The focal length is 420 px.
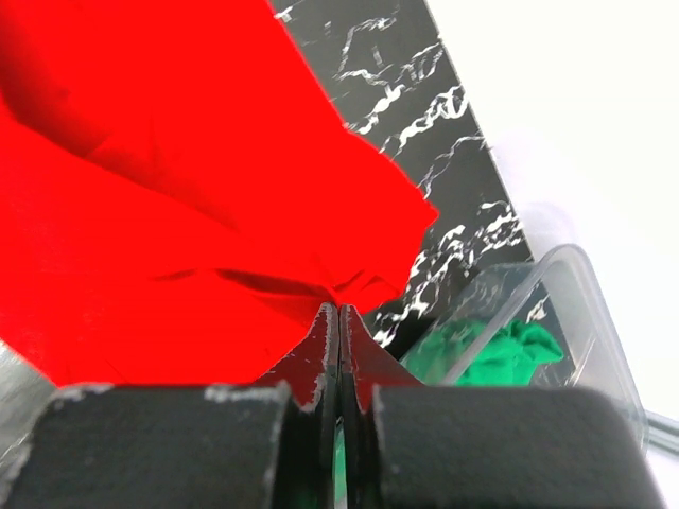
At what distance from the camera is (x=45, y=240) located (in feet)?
0.774

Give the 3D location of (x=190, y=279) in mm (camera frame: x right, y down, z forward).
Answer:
(-104, 14, 280)

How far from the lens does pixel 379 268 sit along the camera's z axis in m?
0.343

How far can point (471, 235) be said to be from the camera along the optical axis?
0.407m

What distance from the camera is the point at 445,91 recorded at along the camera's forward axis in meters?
0.372

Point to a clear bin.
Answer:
[594,303]

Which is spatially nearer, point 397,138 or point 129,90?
point 129,90

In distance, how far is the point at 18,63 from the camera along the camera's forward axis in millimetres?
225

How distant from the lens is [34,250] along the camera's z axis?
0.237 meters

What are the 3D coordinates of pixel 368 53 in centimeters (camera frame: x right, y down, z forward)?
(2.0, -16.4, 32.9)

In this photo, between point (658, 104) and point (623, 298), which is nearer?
point (658, 104)

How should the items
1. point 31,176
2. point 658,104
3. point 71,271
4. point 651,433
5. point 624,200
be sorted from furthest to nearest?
1. point 651,433
2. point 624,200
3. point 658,104
4. point 71,271
5. point 31,176

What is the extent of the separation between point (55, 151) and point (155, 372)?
0.485 feet

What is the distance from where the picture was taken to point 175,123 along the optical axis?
26.6 cm

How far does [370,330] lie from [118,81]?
0.256 meters

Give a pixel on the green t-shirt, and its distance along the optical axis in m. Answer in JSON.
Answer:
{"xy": [493, 355], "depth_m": 0.331}

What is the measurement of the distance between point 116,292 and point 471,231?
30.9 cm

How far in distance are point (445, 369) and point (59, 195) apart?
0.926 ft

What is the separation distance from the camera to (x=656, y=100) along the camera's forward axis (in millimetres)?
276
